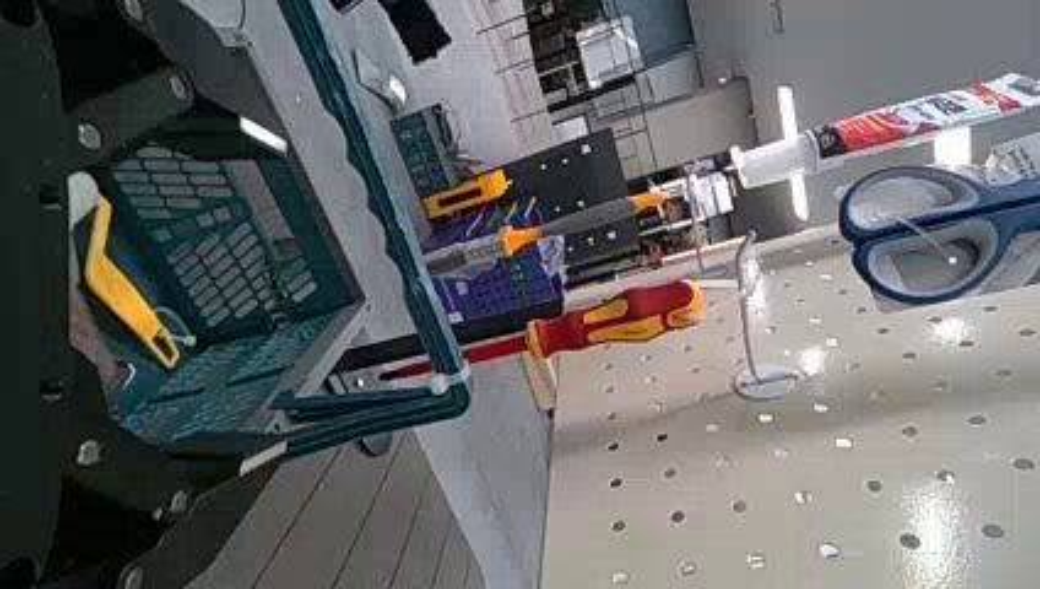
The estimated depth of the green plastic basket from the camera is 40.7cm.
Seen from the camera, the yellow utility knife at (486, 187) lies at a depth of 301.0cm.
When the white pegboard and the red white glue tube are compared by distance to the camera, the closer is the white pegboard.
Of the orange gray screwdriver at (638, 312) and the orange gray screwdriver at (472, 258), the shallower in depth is the orange gray screwdriver at (638, 312).
